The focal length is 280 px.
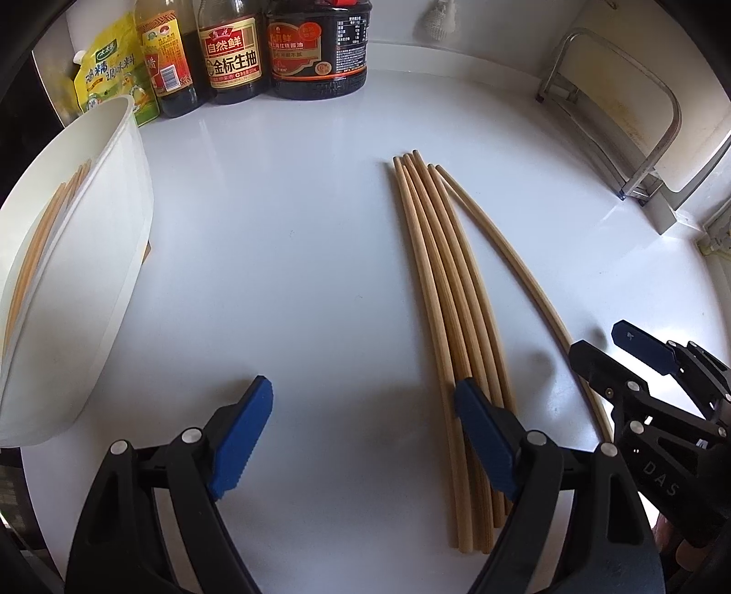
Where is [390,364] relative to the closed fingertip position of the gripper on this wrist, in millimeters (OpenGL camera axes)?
(12, 8, 4)

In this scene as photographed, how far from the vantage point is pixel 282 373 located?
0.121 m

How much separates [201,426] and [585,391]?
0.211 m

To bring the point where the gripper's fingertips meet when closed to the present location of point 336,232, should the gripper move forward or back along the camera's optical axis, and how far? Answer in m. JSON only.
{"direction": "forward", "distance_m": 0.021}

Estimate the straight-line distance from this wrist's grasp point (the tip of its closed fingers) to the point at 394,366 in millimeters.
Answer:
16

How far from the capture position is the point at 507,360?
130 mm

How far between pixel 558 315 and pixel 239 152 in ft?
0.823

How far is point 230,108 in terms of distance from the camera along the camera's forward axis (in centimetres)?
20.9

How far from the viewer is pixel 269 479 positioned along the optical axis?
0.334 ft

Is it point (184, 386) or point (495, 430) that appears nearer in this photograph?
point (495, 430)

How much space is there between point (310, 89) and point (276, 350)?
23.5 centimetres

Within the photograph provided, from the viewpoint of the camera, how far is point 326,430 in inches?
4.45

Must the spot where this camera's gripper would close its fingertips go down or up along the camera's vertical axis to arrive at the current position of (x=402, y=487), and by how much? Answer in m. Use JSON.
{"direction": "down", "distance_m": 0.045}

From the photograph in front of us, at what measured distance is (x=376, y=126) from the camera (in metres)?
0.197

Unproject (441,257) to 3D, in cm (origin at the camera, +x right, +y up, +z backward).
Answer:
(4.2, 2.7, -14.7)

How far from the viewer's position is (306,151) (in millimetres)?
179

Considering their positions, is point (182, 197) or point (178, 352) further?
point (182, 197)

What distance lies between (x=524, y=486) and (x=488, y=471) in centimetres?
2.4

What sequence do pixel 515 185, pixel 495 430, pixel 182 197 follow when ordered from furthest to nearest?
pixel 515 185, pixel 182 197, pixel 495 430

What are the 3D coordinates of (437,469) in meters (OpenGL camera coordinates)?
(0.033, -0.074, -0.108)

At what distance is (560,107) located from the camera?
246 mm

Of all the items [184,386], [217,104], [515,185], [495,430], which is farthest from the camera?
[217,104]

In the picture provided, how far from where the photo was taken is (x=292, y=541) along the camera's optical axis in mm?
90

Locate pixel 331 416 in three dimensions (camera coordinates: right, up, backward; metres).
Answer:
(-0.015, -0.048, -0.116)

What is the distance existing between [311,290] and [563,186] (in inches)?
9.48

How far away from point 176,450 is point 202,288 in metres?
0.097
